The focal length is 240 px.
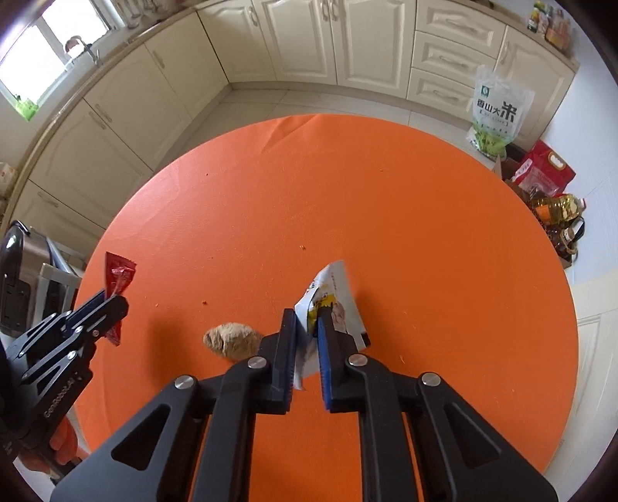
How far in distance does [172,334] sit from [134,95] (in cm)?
134.2

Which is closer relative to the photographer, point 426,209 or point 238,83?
point 426,209

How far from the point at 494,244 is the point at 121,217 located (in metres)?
0.331

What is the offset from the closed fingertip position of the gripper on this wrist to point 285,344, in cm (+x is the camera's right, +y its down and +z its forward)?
(-0.8, -0.1, -4.1)

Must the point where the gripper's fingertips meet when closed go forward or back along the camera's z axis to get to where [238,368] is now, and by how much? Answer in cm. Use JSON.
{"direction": "back", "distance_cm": 5.8}

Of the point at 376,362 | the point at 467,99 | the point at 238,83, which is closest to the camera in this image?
the point at 376,362

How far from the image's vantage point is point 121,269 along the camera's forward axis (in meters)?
0.130

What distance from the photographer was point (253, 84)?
1.310 m

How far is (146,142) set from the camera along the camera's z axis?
1.019 metres

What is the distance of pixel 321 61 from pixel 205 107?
81.1 cm

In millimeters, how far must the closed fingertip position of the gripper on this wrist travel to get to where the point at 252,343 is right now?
34

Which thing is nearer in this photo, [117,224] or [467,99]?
[117,224]

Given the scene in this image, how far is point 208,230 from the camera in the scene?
0.165 metres

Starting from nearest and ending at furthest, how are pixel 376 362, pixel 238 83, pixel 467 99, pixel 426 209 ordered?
pixel 376 362 < pixel 426 209 < pixel 467 99 < pixel 238 83

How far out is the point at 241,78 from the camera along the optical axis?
1284 mm

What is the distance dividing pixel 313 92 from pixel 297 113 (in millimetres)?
233

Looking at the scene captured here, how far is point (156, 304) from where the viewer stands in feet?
0.499

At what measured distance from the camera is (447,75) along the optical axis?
73.2 cm

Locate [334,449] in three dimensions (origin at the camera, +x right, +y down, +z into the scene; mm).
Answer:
(18, 114, 103)

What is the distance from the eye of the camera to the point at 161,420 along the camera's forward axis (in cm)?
5.0

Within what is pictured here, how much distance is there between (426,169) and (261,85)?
1.621 m

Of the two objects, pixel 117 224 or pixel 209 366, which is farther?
pixel 117 224

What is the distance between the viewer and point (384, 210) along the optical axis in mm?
148

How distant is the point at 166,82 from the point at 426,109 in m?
1.470

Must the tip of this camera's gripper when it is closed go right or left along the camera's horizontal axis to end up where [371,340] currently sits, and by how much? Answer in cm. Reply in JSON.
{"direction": "right", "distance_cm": 3.7}

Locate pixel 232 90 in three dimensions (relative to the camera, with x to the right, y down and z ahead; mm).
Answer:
(-526, -1217, 1408)

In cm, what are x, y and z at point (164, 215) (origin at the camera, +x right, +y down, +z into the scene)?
(-12.1, -3.4, 18.0)
